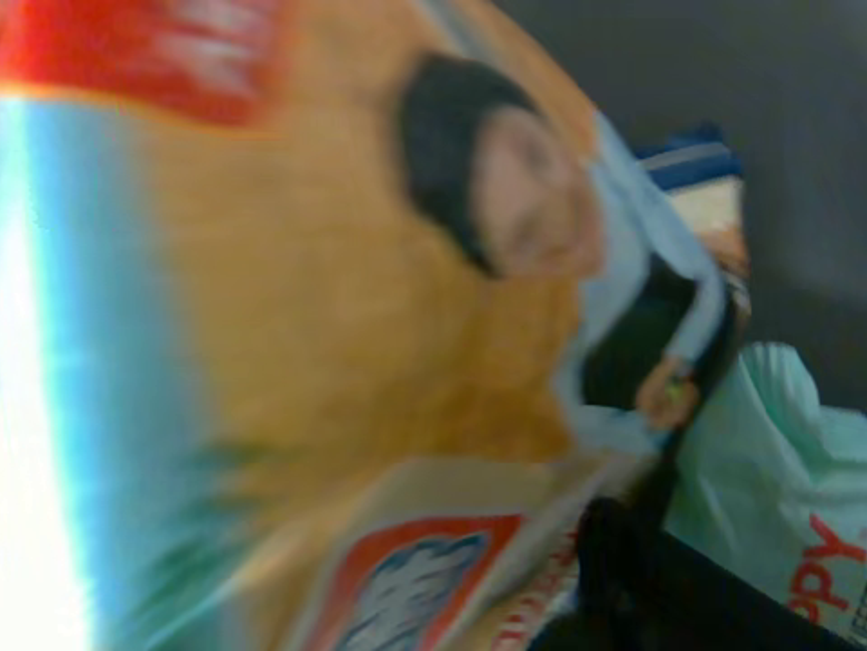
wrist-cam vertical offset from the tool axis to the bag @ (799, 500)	Up by 1.1 cm
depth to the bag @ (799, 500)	8.7 cm
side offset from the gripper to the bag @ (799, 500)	Right by 6.8 cm
